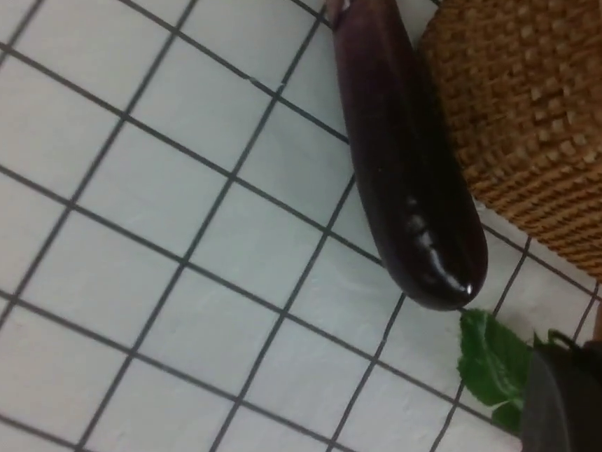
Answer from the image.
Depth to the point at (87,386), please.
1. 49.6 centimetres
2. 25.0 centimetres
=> 2. 25.0 centimetres
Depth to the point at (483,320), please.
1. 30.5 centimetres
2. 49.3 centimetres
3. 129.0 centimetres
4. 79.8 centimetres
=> 1. 30.5 centimetres
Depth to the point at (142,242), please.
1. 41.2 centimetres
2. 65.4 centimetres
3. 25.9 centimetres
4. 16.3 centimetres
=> 3. 25.9 centimetres
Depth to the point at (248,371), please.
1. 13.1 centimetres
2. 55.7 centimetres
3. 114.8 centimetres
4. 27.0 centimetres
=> 4. 27.0 centimetres
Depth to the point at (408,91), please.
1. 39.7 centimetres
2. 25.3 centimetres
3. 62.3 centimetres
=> 2. 25.3 centimetres
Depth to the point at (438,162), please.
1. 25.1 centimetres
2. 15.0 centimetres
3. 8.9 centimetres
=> 1. 25.1 centimetres
